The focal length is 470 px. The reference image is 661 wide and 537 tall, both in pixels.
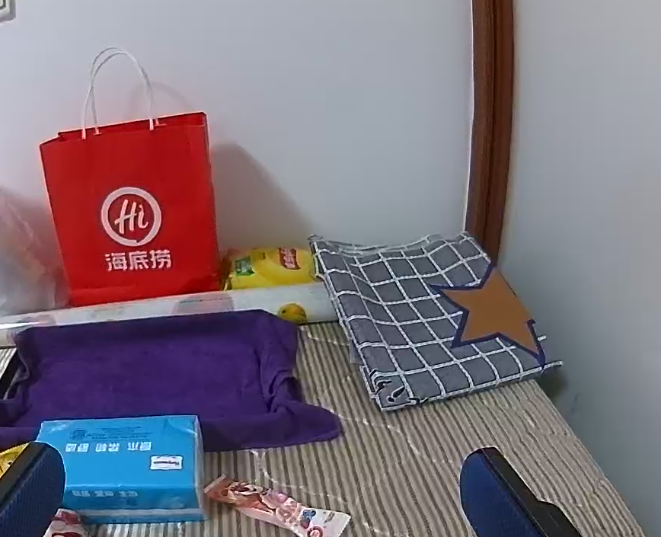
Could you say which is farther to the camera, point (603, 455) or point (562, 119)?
point (562, 119)

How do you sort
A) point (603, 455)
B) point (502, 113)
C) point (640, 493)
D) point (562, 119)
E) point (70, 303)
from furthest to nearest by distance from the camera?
point (502, 113) > point (70, 303) > point (562, 119) > point (603, 455) > point (640, 493)

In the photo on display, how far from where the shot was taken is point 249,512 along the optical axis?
0.359m

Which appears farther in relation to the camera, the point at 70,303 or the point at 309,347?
the point at 70,303

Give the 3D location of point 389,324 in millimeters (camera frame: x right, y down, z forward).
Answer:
(75, 69, 587)

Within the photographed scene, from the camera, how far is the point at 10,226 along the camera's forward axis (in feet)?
1.811

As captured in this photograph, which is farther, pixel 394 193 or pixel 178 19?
pixel 394 193

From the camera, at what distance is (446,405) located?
505 millimetres

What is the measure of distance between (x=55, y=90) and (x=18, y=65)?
0.079 m

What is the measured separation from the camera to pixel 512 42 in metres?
0.674

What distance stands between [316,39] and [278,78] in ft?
0.287

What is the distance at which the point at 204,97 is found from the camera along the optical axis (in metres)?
0.665

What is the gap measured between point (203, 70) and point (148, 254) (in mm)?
293

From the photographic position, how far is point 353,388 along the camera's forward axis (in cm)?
52.8

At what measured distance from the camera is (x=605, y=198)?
20.91 inches

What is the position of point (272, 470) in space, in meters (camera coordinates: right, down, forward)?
(-0.051, 0.189, 0.410)

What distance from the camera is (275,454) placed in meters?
0.430

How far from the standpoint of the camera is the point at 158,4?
0.589 metres

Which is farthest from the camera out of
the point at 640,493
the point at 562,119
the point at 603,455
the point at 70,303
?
the point at 70,303

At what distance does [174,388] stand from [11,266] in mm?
308

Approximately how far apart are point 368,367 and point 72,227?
43.4cm

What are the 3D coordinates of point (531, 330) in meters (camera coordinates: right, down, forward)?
(0.272, 0.076, 0.588)

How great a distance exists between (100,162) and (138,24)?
0.236m
